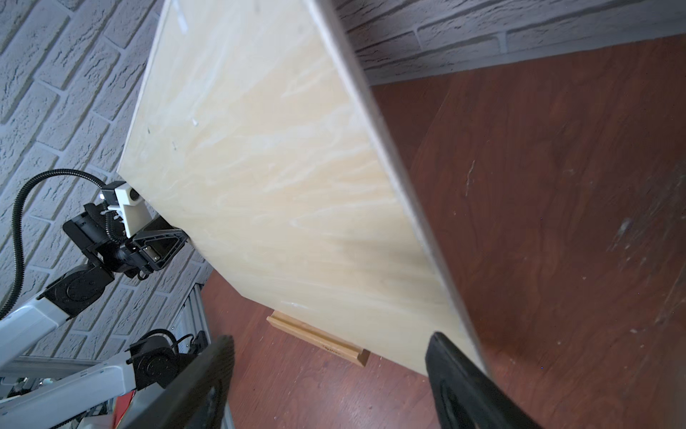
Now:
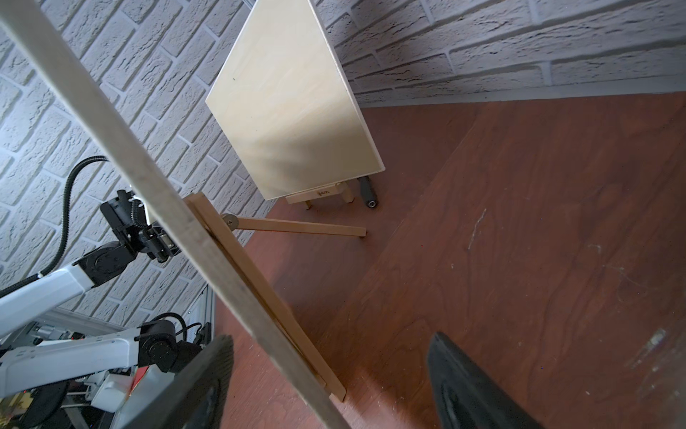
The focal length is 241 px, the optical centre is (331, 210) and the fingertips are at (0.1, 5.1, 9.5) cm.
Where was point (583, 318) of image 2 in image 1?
[570, 226]
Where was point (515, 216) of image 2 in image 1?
[501, 161]
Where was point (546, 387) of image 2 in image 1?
[553, 284]
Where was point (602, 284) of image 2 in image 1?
[579, 197]
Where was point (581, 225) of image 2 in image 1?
[555, 157]
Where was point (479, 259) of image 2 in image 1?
[477, 202]
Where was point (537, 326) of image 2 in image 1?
[536, 242]
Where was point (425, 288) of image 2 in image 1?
[434, 237]
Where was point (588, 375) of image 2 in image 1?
[583, 265]
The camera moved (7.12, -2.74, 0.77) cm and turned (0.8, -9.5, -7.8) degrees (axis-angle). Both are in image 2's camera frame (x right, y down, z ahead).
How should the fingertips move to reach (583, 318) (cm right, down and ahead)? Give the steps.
In image 1: (570, 226)
Lens distortion: small
Corrected for the turn = (570, 226) rotated by (-0.8, 9.5, 7.8) degrees = (660, 276)
Parallax in x = 660 - 583 = 77 px
Pixels from centre = 660 - 331 = 329 px
Depth = (focal length × move right - pixels from centre × move ahead) / parallax = (241 × 7.12 - 329 × 0.77) / 77 = (1715.92 - 253.33) / 77 = 1462.59 / 77 = 19.0 cm
Right of the camera ≈ 20.0 cm
Down from the camera ≈ 8.0 cm
From the fingertips = (right, down, depth) - fingertips = (20.0, 8.0, 19.0) - (0.1, 5.1, 9.5) = (19.9, 2.9, 9.5) cm
Between the fingers? no
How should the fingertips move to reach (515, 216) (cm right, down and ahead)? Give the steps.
In image 1: (501, 161)
Lens distortion: small
Corrected for the turn = (501, 161) rotated by (-0.8, 9.5, 7.8) degrees = (575, 187)
Parallax in x = 575 - 515 = 60 px
Pixels from centre = 575 - 331 = 244 px
Depth = (focal length × move right - pixels from centre × move ahead) / parallax = (241 × 7.12 - 244 × 0.77) / 60 = (1715.92 - 187.88) / 60 = 1528.04 / 60 = 25.5 cm
Right of the camera = (x - centre x) × depth / focal length = (515 - 331) × 25.5 / 241 = 19.5 cm
Down from the camera = (y - centre y) × depth / focal length = (216 - 210) × 25.5 / 241 = 0.6 cm
From the fingertips = (right, down, depth) - fingertips = (19.5, 0.6, 25.5) - (0.1, 5.1, 9.5) = (19.4, -4.5, 16.0) cm
Between the fingers? no
